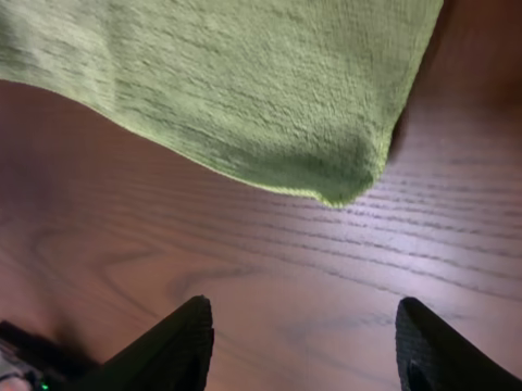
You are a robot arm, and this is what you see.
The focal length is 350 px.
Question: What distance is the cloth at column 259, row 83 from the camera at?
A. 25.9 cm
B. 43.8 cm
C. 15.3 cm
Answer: C

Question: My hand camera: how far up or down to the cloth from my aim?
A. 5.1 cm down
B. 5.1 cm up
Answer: B

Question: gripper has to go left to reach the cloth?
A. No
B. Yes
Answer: B

